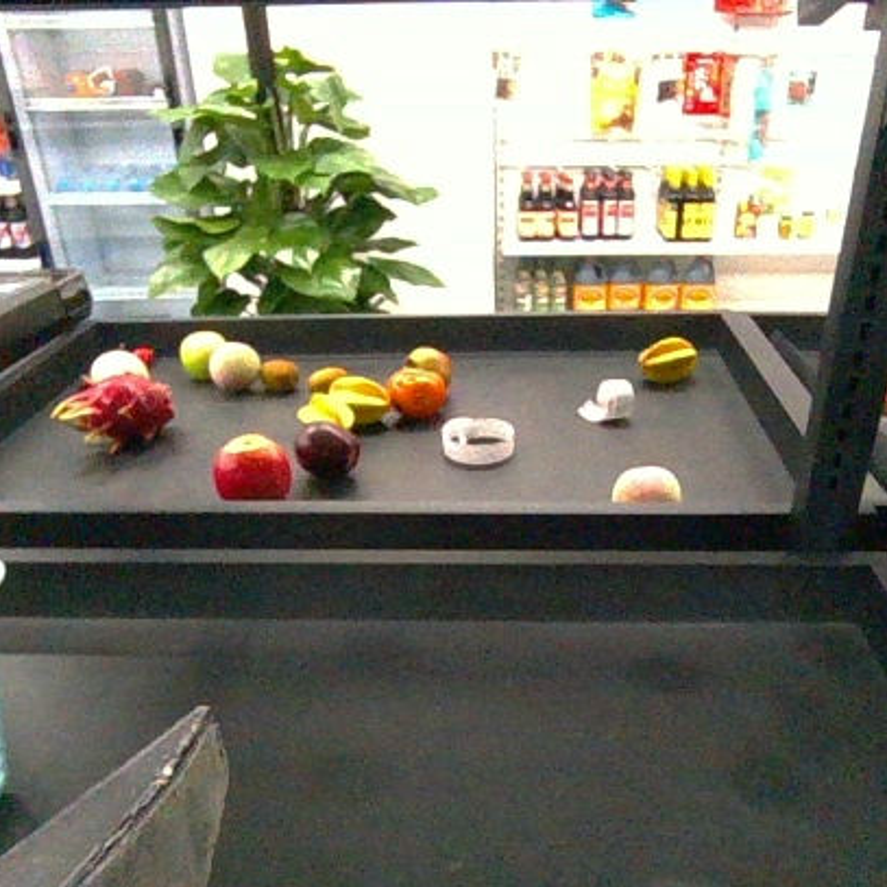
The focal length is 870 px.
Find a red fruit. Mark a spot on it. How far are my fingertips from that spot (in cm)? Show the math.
Where the fingertips would meet: at (555, 728), depth ≈ 10.0 cm
Red fruit: at (125, 408), depth ≈ 126.5 cm
Ahead = object depth - fingertip depth = 126.5 - 10.0 = 116.5 cm
Right of the fingertips ≈ -53.8 cm
Down from the fingertips ≈ -20.5 cm
Straight-line distance = sqrt(ahead^2 + right^2 + down^2) = sqrt(116.5^2 + (-53.8)^2 + (-20.5)^2) = 129.9 cm
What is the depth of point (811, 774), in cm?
68.4
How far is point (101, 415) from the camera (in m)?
1.244
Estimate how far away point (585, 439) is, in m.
1.228
